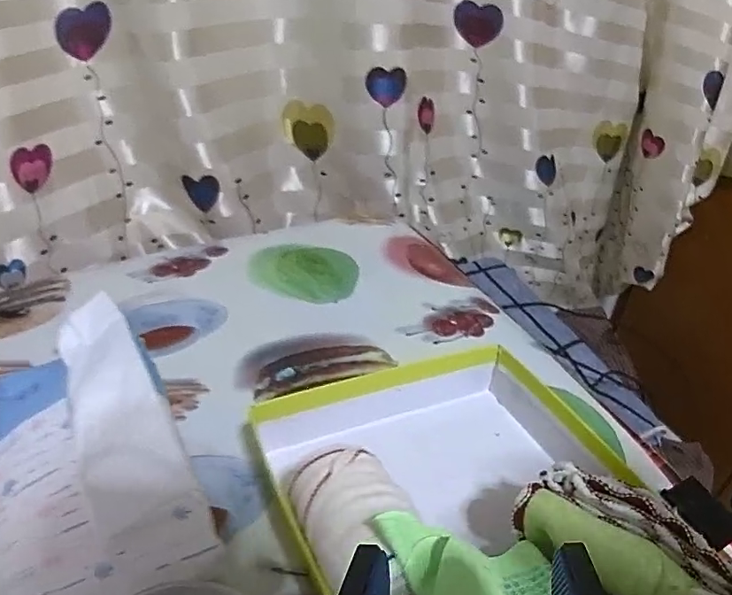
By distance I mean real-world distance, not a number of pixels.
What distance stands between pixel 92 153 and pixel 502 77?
1.657 ft

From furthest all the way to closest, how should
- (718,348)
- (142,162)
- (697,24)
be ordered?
(718,348), (697,24), (142,162)

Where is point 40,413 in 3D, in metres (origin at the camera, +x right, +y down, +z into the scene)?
(-0.136, 0.039, 0.193)

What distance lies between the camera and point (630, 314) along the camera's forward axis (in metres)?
1.018

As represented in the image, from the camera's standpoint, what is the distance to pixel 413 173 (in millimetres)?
685

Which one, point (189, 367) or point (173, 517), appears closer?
point (173, 517)

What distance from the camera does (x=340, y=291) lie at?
419 mm

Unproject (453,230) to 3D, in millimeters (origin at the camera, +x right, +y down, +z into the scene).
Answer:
(123, -98, 779)

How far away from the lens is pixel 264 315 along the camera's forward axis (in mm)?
391

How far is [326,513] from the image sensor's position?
19.1cm

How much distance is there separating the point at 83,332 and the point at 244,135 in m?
0.407

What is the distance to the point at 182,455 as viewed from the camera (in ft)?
0.529

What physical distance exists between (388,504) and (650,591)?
0.337ft

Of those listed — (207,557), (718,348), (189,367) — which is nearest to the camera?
(207,557)

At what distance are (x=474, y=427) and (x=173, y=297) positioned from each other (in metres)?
0.251

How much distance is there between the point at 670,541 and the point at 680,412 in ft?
3.066

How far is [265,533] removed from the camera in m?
0.233

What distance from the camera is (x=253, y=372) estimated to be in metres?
0.336

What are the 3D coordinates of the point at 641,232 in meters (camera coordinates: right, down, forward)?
(0.458, -0.128, 0.846)

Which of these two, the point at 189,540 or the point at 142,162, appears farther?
the point at 142,162

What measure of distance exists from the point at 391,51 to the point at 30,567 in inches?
22.34

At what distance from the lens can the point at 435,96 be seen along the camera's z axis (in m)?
0.663
